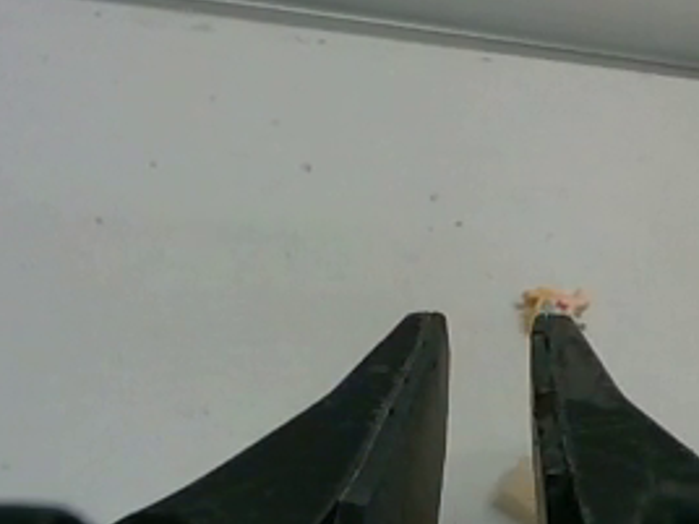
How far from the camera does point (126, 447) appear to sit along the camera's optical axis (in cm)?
50.1

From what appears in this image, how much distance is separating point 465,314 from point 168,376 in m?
0.180

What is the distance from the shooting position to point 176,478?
1.627 ft

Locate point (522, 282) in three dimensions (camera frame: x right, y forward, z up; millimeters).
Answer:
(111, 644, -13)

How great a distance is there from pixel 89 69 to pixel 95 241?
0.151 metres

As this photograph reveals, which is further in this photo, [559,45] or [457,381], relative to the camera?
[559,45]

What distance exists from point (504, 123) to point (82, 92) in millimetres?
296

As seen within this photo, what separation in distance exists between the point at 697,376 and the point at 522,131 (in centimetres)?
23.5

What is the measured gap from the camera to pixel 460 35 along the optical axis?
85.8 cm

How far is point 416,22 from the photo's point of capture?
87.2 centimetres

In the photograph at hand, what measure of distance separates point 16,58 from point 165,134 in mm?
104

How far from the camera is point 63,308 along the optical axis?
0.547m

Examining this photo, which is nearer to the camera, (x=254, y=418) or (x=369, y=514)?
(x=369, y=514)

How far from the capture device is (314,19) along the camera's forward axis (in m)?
0.801

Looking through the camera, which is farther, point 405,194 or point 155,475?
point 405,194

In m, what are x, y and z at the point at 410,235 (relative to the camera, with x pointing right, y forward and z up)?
(0.040, 0.648, 0.017)

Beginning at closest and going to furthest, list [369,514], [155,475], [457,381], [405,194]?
[369,514] < [155,475] < [457,381] < [405,194]

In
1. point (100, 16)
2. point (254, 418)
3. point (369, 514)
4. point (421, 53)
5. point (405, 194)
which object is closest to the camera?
point (369, 514)

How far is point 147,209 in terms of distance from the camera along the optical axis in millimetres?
609

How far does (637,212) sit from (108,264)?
373 mm

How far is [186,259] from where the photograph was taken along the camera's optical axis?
1.932 feet

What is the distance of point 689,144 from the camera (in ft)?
2.660

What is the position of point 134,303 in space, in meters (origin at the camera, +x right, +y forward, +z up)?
(-0.109, 0.560, -0.021)
